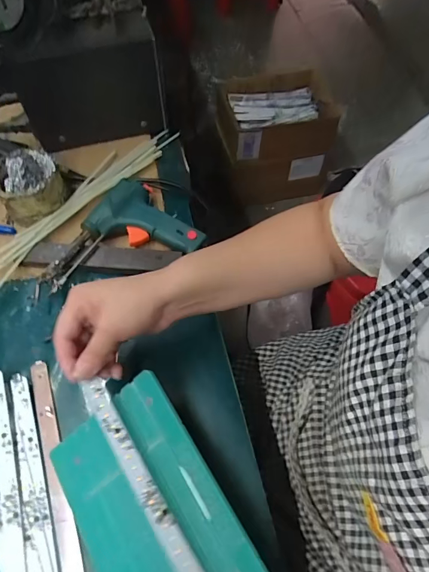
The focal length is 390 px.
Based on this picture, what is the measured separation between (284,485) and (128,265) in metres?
0.344

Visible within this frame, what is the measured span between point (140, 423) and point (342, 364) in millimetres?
186

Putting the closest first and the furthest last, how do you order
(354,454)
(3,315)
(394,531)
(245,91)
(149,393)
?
(394,531) → (354,454) → (149,393) → (3,315) → (245,91)

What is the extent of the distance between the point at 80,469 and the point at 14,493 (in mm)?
70

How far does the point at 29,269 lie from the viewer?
498 millimetres

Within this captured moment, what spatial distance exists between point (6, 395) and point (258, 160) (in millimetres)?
1093

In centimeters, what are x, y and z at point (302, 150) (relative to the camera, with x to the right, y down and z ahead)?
(29.0, -44.1, 130.7)

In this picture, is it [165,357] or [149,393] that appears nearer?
[149,393]

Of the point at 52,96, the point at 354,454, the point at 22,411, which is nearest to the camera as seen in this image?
the point at 354,454

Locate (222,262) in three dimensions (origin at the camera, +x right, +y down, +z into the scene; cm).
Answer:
(0.8, -2.2, 38.6)

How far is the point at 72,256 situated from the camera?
0.484 meters

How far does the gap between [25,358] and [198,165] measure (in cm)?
132.0

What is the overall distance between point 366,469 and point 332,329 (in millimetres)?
338

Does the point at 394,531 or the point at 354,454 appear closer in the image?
the point at 394,531

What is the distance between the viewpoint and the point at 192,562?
0.272 meters

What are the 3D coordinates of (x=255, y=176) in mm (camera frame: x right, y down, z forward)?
(141, -368, 1342)

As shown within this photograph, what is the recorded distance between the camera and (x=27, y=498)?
363 millimetres

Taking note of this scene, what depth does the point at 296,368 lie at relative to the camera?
550mm

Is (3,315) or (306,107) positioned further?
(306,107)

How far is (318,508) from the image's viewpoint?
40.2 centimetres

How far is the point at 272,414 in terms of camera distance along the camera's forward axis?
1.711 feet

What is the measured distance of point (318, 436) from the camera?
0.435m

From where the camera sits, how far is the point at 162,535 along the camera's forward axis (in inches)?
11.01
